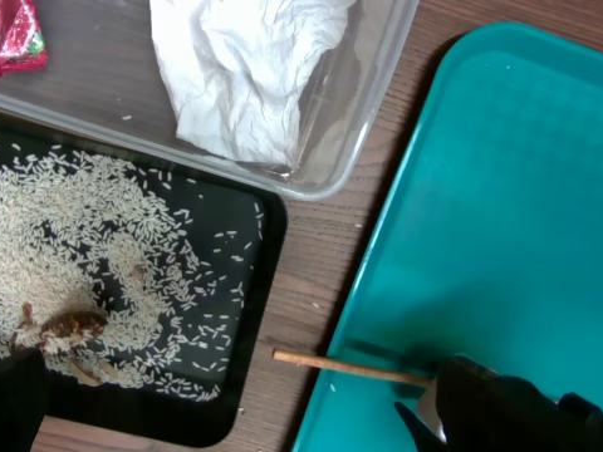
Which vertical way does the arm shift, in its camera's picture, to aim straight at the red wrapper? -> Up
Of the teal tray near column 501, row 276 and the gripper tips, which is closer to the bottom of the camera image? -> The gripper tips
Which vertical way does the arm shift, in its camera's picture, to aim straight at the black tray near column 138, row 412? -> Down
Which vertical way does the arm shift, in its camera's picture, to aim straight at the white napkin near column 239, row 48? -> Up
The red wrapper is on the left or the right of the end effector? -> Left
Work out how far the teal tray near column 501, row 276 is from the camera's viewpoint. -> 31.0cm
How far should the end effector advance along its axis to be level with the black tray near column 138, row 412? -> 14.9cm
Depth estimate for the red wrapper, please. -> 26.1cm
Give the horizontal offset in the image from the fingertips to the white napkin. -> 0.3cm to the left
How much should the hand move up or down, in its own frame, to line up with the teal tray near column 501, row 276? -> 9.8cm down
